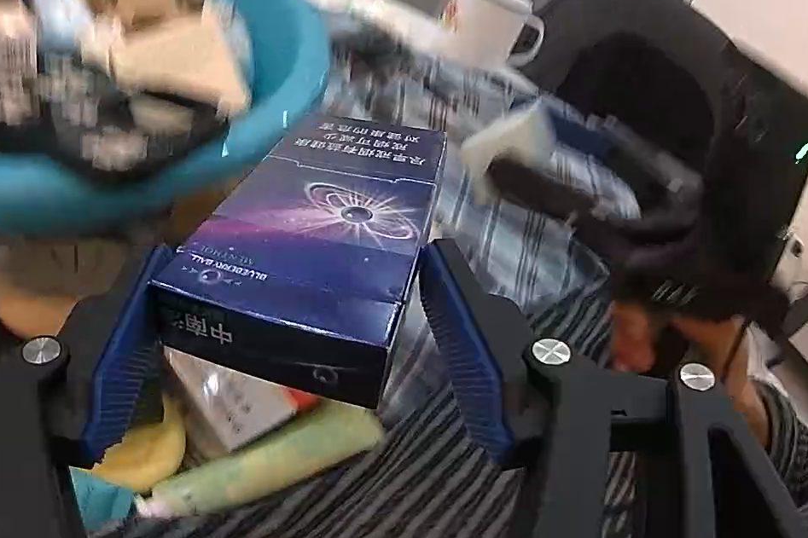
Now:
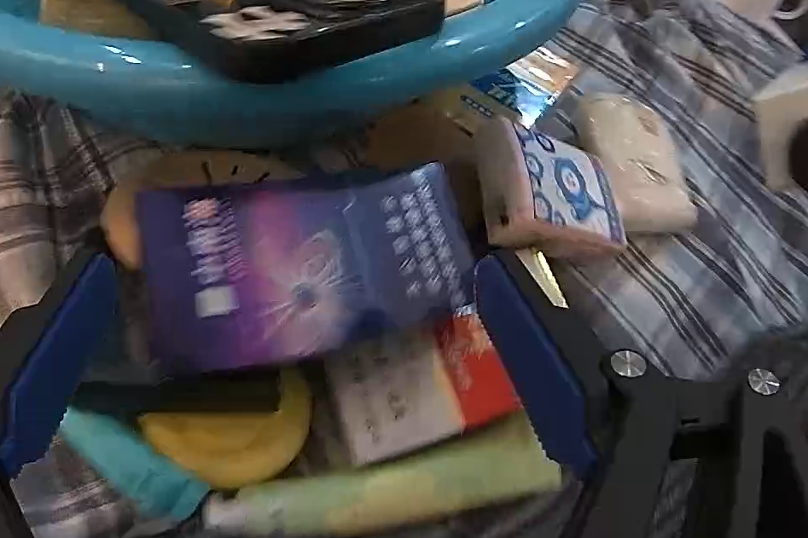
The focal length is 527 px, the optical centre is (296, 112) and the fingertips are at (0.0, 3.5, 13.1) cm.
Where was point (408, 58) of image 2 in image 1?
[206, 159]
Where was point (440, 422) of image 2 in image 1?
[278, 409]
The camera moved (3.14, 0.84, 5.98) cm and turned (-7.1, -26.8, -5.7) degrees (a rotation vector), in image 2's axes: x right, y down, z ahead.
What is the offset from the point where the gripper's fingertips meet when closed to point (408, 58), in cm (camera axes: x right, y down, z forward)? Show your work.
Match in image 1: (206, 159)
Lens distortion: small
Without the rotation = (206, 159) rotated by (7.1, 26.8, 5.7) degrees = (457, 96)
Parallax in x = 457 - 408 = 49 px
Pixels from centre = 457 - 296 = 161 px
Depth = (focal length * move right - pixels from centre * move ahead) / parallax = (527 * 3.14 - 161 * 5.98) / 49 = (1654.78 - 962.78) / 49 = 692 / 49 = 14.1 cm
Right of the camera = (x - centre x) * depth / focal length = (408 - 296) * 14.1 / 527 = 3.0 cm
Down from the camera = (y - centre y) * depth / focal length = (58 - 112) * 14.1 / 527 = -1.4 cm
From the fingertips = (right, down, depth) - fingertips = (3.0, -1.4, 14.1) - (0.0, 3.5, 13.1) = (3.0, -4.9, 1.0) cm
Would the fingertips close on that exact spot? no
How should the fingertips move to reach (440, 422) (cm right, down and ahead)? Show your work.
Match in image 1: (278, 409)
Lens distortion: too large to triangulate
Depth by eye: about 13.9 cm
Right of the camera: about 4.5 cm
Down from the camera: about 9.7 cm
From the fingertips = (right, down, depth) - fingertips = (4.5, 9.7, 13.9) - (0.0, 3.5, 13.1) = (4.5, 6.2, 0.8) cm
Would the fingertips close on that exact spot? no
